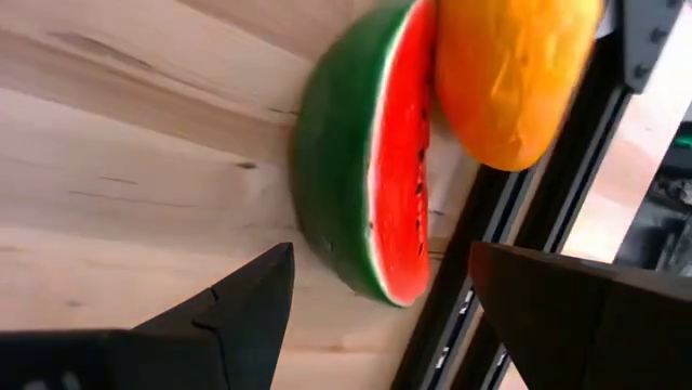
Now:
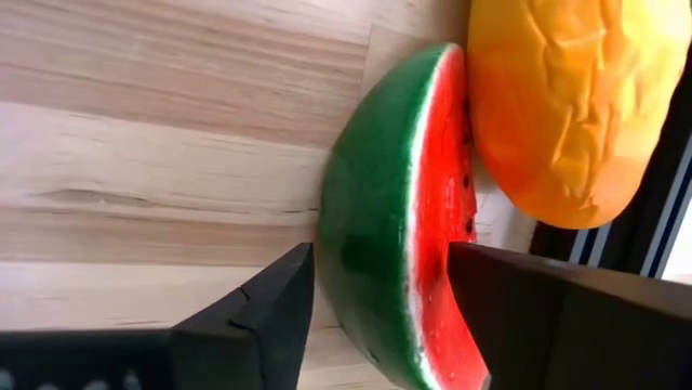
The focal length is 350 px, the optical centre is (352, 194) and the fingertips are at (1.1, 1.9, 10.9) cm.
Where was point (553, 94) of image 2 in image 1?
[498, 37]
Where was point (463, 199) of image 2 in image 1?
[419, 130]
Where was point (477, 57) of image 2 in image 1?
[446, 4]
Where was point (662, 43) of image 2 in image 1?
[578, 11]
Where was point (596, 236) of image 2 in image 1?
[526, 176]
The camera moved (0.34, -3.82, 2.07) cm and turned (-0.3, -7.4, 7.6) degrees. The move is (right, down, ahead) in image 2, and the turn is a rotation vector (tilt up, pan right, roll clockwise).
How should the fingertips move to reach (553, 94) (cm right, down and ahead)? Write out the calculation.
In image 1: (498, 37)
Lens distortion: small
Corrected for the turn = (498, 37) rotated by (0.3, 7.4, -7.6) degrees = (530, 3)
Parallax in y = 3 − 94 = -91 px
Pixels from centre = 3 − 194 = -191 px
Depth = (focal length × move down − pixels from centre × move ahead) / parallax = (350 × (-3.82) − (-191) × 2.07) / (-91) = (-1337 − (-395.37)) / (-91) = -941.63 / (-91) = 10.3 cm
Right of the camera = (x − centre x) × depth / focal length = (553 − 352) × 10.3 / 350 = 5.9 cm
Down from the camera = (y − centre y) × depth / focal length = (94 − 194) × 10.3 / 350 = -2.9 cm
Offset = (right, down, depth) − fingertips = (5.9, -2.9, 10.3) − (1.1, 1.9, 10.9) = (4.8, -4.8, -0.6) cm
Would the fingertips close on that exact spot? no
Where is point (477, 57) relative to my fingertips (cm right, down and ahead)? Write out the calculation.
In image 1: (446, 4)
Lens distortion: small
Corrected for the turn = (446, 4) rotated by (0.3, 7.4, -7.6) degrees = (469, -20)
Parallax in y = -20 − 57 = -77 px
Pixels from centre = -20 − 194 = -214 px
Depth = (focal length × move down − pixels from centre × move ahead) / parallax = (350 × (-3.82) − (-214) × 2.07) / (-77) = (-1337 − (-442.98)) / (-77) = -894.02 / (-77) = 11.6 cm
Right of the camera = (x − centre x) × depth / focal length = (477 − 352) × 11.6 / 350 = 4.1 cm
Down from the camera = (y − centre y) × depth / focal length = (57 − 194) × 11.6 / 350 = -4.5 cm
Offset = (right, down, depth) − fingertips = (4.1, -4.5, 11.6) − (1.1, 1.9, 10.9) = (3.0, -6.4, 0.7) cm
Would the fingertips close on that exact spot? no
